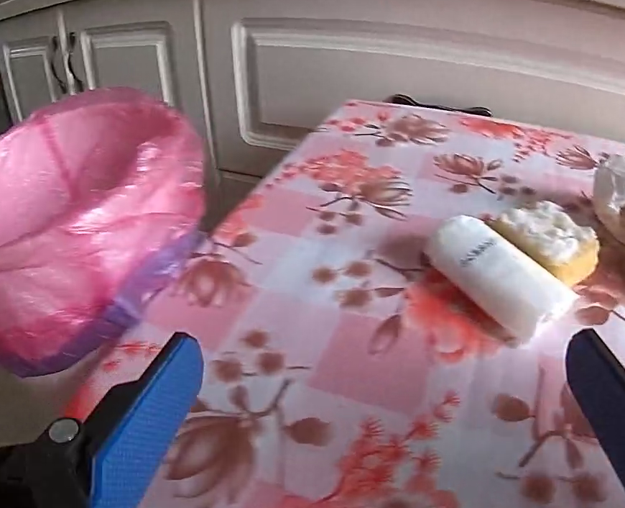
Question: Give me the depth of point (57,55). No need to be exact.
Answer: Close to 0.76 m.

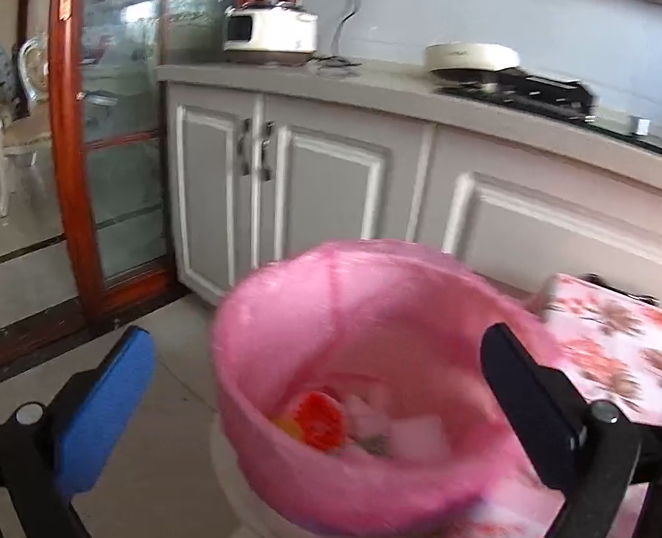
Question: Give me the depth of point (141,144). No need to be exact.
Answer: Close to 1.14 m.

